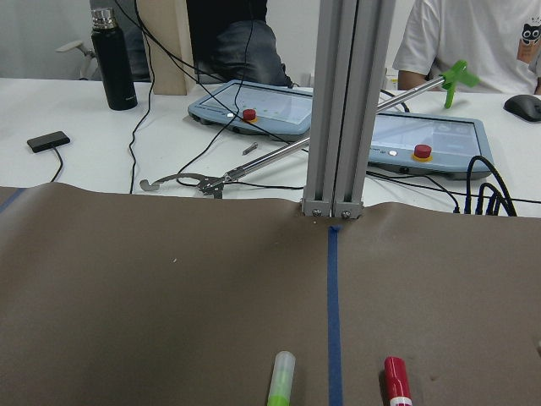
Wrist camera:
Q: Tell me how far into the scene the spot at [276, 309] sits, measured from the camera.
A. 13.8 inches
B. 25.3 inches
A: A
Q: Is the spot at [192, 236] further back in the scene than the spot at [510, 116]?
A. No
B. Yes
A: A
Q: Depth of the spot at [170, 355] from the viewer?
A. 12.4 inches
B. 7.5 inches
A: A
